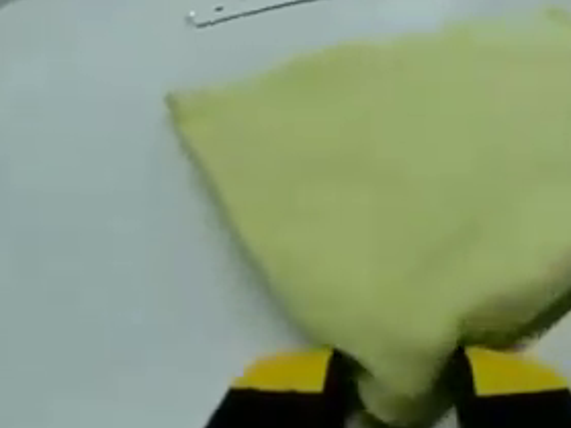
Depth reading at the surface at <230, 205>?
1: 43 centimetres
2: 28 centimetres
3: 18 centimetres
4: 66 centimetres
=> 3: 18 centimetres
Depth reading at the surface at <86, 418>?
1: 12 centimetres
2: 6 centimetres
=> 1: 12 centimetres
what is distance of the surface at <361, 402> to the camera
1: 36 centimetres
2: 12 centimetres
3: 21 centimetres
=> 2: 12 centimetres
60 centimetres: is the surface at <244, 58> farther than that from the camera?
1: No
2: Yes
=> 1: No
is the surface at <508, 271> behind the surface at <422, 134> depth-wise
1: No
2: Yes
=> 1: No
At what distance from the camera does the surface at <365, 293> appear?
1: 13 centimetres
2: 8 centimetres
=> 1: 13 centimetres
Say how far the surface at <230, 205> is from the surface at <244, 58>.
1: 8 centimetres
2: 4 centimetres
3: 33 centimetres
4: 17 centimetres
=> 4: 17 centimetres
